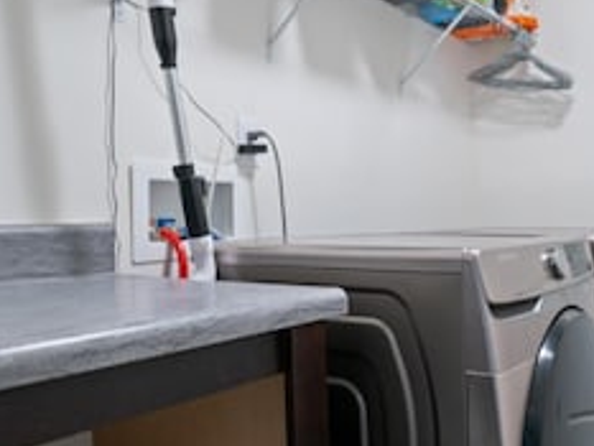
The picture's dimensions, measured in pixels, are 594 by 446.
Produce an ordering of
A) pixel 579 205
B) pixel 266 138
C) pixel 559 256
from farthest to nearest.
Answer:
pixel 579 205 > pixel 266 138 > pixel 559 256

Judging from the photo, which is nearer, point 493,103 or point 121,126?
point 121,126

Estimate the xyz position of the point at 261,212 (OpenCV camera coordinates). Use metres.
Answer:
(-0.06, -0.03, 1.60)

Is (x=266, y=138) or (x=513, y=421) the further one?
(x=266, y=138)

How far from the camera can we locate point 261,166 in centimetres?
160

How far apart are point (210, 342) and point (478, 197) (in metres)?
2.04

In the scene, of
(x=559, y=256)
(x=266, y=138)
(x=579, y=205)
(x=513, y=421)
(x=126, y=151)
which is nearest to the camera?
(x=513, y=421)

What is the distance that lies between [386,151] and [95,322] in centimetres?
146

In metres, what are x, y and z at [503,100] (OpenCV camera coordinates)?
(0.84, -0.50, 2.44)

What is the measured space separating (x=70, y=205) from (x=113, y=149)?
13cm

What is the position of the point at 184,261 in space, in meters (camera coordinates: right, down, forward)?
(-0.17, 0.06, 1.22)

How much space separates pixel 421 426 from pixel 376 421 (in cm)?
8

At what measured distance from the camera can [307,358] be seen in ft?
2.66

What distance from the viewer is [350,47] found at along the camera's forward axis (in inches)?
73.7

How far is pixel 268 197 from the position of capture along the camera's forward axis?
161 cm

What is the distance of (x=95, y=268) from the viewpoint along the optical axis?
1.23m

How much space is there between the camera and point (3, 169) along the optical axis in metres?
1.17

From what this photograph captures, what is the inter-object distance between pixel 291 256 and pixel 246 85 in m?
0.56

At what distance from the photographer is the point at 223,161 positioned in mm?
1511

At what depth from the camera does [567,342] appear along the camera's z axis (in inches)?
42.1

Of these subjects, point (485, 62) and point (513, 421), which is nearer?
point (513, 421)

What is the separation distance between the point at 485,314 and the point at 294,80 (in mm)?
972

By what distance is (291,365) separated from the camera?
31.4 inches
